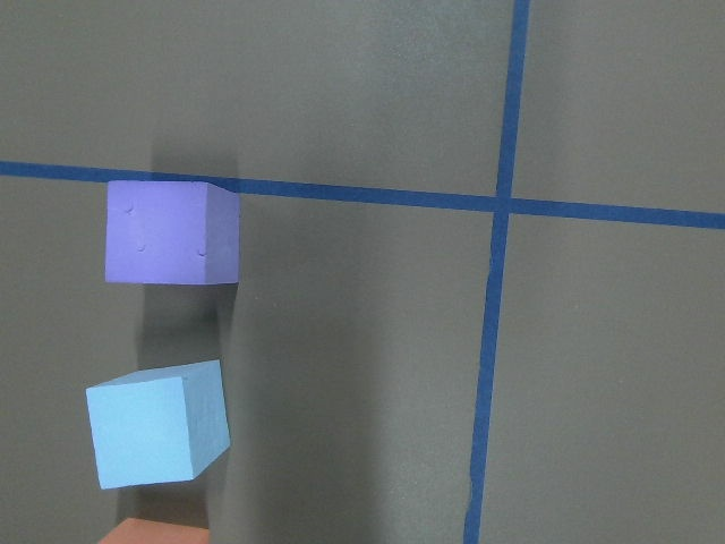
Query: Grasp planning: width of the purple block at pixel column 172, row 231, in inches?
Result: 3.2 inches.
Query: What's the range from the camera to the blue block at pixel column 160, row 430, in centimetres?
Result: 30.3 centimetres.
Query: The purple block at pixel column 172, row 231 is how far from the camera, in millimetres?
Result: 305 millimetres.
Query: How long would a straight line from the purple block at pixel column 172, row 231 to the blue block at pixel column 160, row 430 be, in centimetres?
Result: 11.5 centimetres.
